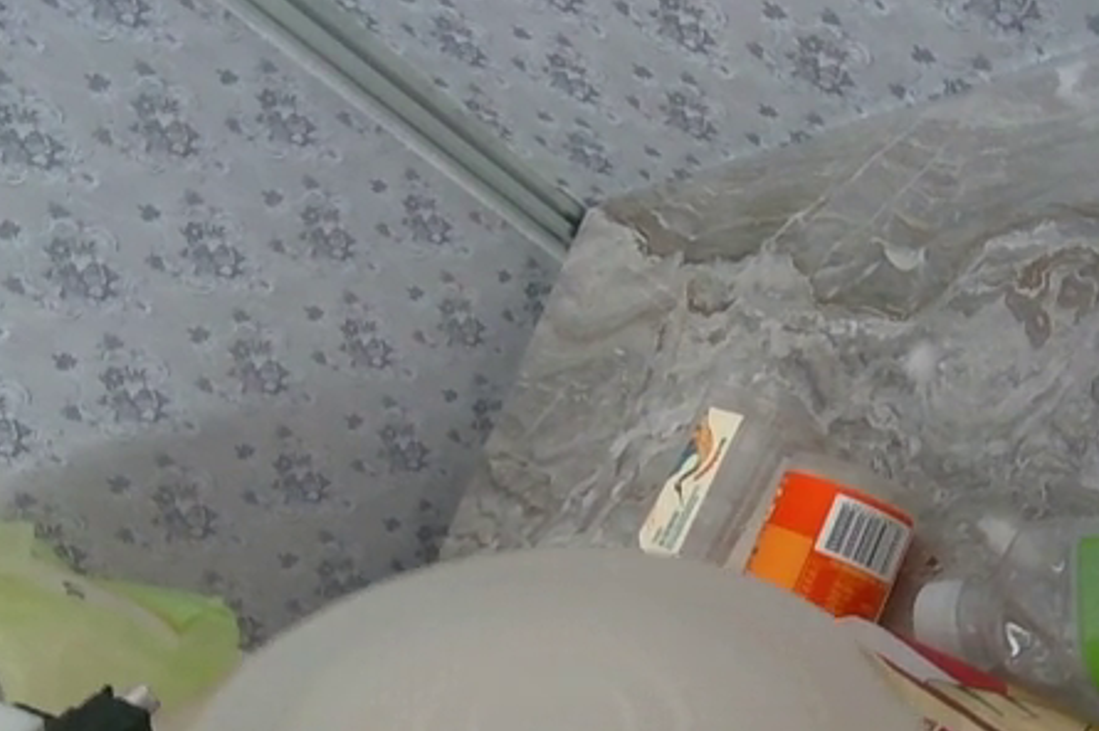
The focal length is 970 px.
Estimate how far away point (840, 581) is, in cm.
37.5
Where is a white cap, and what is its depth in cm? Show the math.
Location: (934, 616)
Opposite edges: (938, 581), (938, 648)
Apparent size = 648 - 581 = 67 px
Physical size ≈ 2.4 cm
Depth = focal length × physical size / apparent size = 970 × 2.4 / 67 = 34.7 cm
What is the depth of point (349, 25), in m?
0.699
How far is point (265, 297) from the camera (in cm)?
70.0
